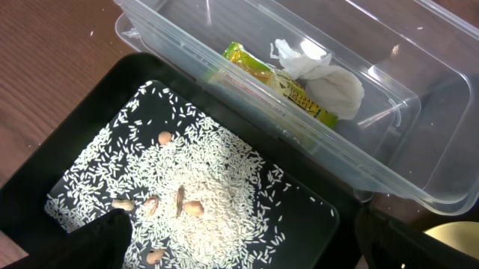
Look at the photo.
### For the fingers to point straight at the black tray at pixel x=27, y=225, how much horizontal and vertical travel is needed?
18.5 centimeters to the left, 9.0 centimeters down

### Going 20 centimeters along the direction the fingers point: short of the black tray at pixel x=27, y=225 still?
No

